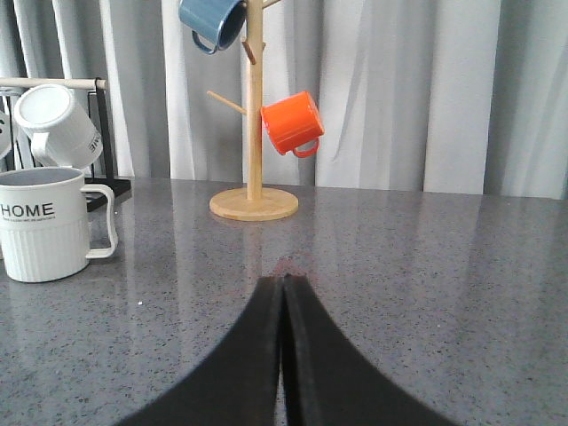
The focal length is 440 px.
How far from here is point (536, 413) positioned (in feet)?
0.899

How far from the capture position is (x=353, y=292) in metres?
0.413

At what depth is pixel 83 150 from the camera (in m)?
0.607

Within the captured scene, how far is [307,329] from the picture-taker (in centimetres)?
8.6

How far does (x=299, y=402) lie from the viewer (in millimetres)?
65

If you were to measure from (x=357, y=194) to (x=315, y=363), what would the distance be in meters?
0.655

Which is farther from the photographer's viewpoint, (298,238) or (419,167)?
(419,167)

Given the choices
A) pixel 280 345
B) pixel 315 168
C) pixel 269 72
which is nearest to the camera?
pixel 280 345

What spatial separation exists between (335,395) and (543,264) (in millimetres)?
505

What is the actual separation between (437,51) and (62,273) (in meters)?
0.605

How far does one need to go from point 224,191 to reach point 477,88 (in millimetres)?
430

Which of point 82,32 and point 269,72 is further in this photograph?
point 82,32

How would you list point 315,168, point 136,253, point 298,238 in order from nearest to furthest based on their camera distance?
point 136,253 < point 298,238 < point 315,168

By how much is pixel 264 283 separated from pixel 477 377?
258mm

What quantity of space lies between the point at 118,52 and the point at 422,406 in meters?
0.808

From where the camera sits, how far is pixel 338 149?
2.411ft

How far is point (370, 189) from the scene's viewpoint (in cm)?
75.2

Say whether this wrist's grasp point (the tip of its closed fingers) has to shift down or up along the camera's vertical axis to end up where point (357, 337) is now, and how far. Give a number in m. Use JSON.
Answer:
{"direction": "down", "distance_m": 0.075}

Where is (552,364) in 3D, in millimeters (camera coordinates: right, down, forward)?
(197, 117, 319)

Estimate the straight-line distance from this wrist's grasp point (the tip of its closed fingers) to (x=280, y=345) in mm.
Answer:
18

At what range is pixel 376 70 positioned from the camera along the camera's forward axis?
2.243ft

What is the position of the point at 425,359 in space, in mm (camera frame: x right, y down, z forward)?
(106, 115, 323)

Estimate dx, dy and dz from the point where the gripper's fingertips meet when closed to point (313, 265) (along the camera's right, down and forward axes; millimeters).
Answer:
(32, 35, 348)

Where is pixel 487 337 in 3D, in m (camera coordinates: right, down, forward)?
(0.164, 0.107, 0.350)

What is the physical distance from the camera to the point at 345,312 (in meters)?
0.380

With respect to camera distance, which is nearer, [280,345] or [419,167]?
[280,345]

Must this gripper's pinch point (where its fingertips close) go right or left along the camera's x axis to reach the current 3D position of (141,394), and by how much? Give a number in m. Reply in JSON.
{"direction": "left", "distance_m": 0.094}
